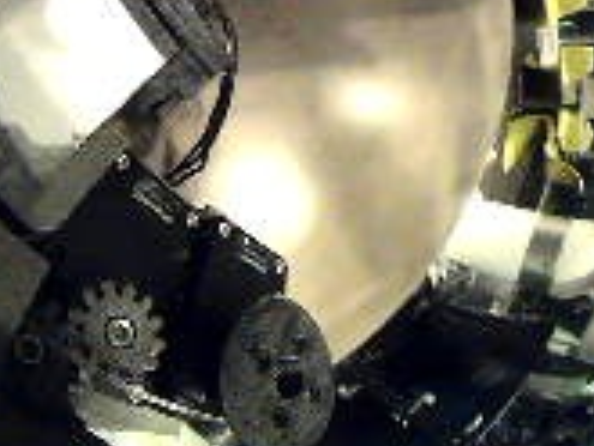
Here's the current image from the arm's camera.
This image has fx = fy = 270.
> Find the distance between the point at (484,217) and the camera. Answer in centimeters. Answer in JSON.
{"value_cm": 32.6}
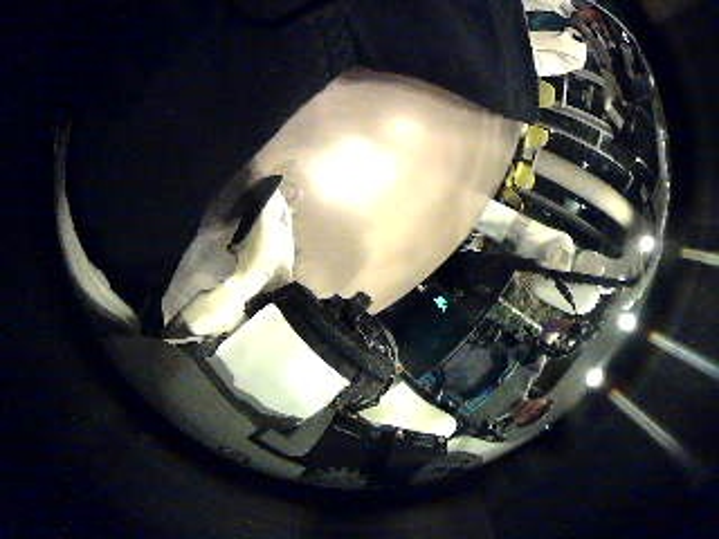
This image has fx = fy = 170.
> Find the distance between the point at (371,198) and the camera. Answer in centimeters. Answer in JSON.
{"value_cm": 9.9}
